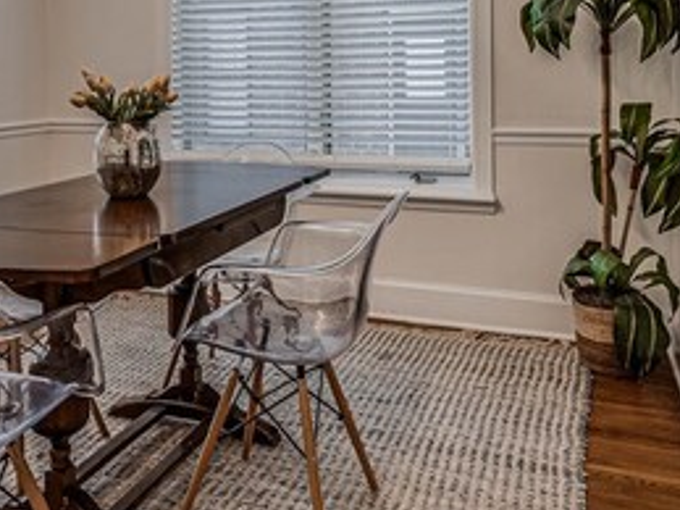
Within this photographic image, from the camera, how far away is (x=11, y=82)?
4.21m

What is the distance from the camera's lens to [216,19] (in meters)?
4.23

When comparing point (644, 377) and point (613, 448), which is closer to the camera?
point (613, 448)

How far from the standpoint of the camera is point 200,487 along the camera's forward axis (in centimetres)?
242

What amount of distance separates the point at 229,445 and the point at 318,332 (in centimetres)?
67

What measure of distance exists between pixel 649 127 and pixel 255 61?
1888 mm

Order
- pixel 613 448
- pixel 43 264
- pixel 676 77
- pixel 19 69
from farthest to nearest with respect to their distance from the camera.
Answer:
pixel 19 69, pixel 676 77, pixel 613 448, pixel 43 264

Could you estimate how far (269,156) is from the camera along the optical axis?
4.22 meters

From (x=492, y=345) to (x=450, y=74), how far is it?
4.07 ft

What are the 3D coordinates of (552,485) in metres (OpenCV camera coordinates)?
(0.59, 0.64, 2.63)

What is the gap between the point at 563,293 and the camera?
3894mm

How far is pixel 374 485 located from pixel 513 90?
202 cm

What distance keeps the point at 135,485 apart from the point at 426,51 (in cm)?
243

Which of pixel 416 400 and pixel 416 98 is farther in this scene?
pixel 416 98

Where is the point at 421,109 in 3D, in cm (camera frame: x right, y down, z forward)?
(38, -72, 402)

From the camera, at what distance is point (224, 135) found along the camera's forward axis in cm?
437

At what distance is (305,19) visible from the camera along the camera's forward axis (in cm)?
409

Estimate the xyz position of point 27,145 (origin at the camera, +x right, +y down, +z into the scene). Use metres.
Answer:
(-1.75, -0.61, 4.42)

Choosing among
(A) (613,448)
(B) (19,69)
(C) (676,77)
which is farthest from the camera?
(B) (19,69)

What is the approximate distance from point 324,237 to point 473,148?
112cm

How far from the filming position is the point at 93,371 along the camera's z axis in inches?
83.1

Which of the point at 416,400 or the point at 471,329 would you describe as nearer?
the point at 416,400

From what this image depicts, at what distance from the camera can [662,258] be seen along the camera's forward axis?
3498 millimetres
